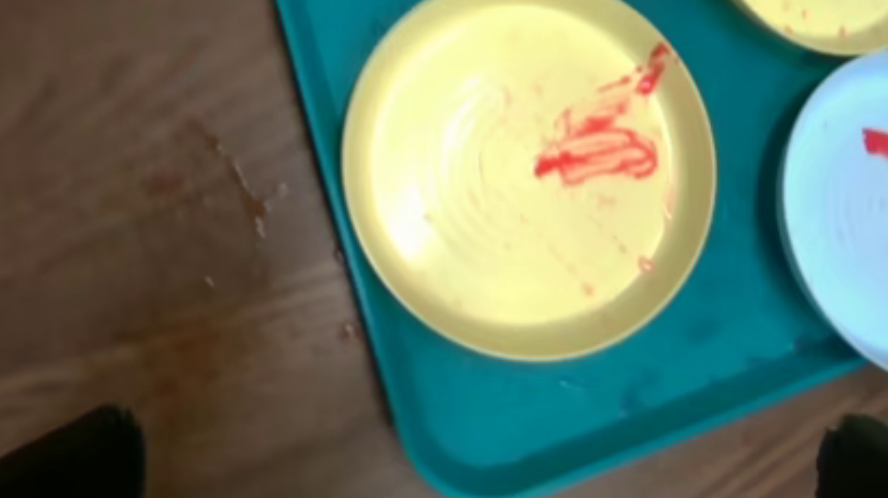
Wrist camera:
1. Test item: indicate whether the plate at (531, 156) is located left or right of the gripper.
right
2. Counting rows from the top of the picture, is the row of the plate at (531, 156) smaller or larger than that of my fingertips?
smaller
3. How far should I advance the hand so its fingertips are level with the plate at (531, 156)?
25.6 cm
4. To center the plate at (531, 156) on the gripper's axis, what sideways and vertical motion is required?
2.4 cm to the right / 6.7 cm down
